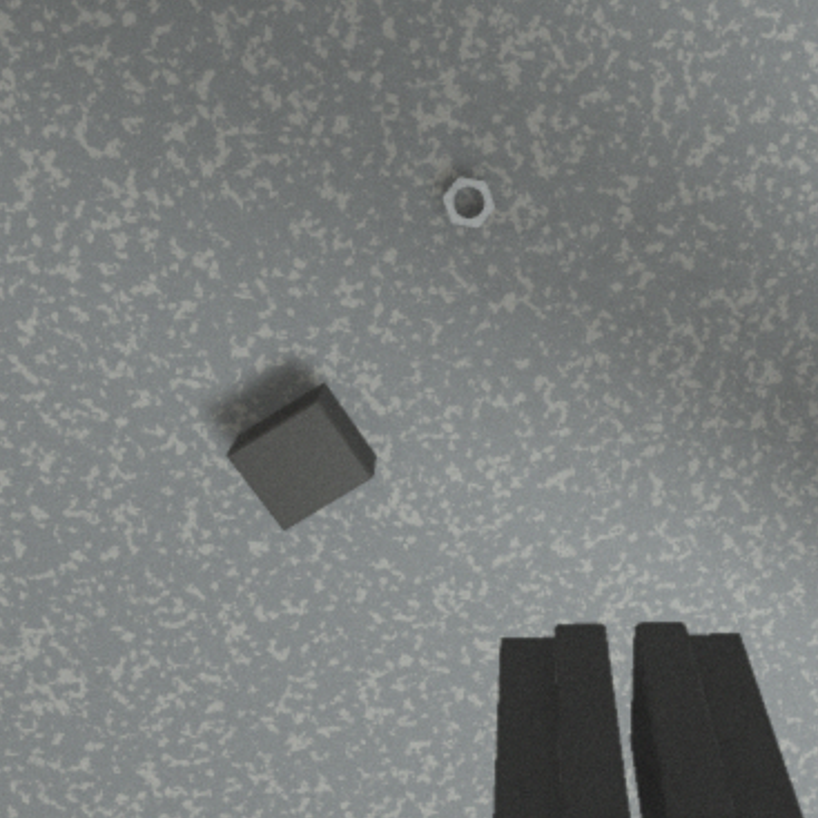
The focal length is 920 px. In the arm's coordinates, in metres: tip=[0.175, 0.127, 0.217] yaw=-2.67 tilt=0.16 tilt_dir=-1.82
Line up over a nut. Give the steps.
Nut: at (484, 208)
Where the gripper would land: (489, 318)
Error right in the picture: about -0.001 m
Error up in the picture: about 0.041 m
Picture right, in the arm's axes = (cos(yaw), sin(yaw)) = (cos(-2.67), sin(-2.67)) = (-0.891, -0.454)
Picture up, in the arm's axes = (-sin(yaw), cos(yaw)) = (0.454, -0.891)
Move = error right * picture right + error up * picture up = -0.001 * (-0.891, -0.454) + 0.041 * (0.454, -0.891) = (0.020, -0.036) m
New position = tip + move = (0.175, 0.127) + (0.020, -0.036) = (0.195, 0.091) m
Distance to move = sqrt(0.020^2 + (-0.036)^2) = 0.041 m
Already lined up (within 0.02 m)? 0.041 >= 0.02, so no
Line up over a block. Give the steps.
Block: at (304, 458)
Where the gripper would land: (489, 318)
Error right in the picture: about -0.067 m
Error up in the picture: about -0.042 m
Picture right, in the arm's axes = (cos(yaw), sin(yaw)) = (cos(-2.67), sin(-2.67)) = (-0.891, -0.454)
Picture up, in the arm's axes = (-sin(yaw), cos(yaw)) = (0.454, -0.891)
Move = error right * picture right + error up * picture up = -0.067 * (-0.891, -0.454) + (-0.042) * (0.454, -0.891) = (0.041, 0.068) m
New position = tip + move = (0.175, 0.127) + (0.041, 0.068) = (0.216, 0.195) m
Distance to move = sqrt(0.041^2 + 0.068^2) = 0.079 m
Already lined up (within 0.02 m)? 0.079 >= 0.02, so no
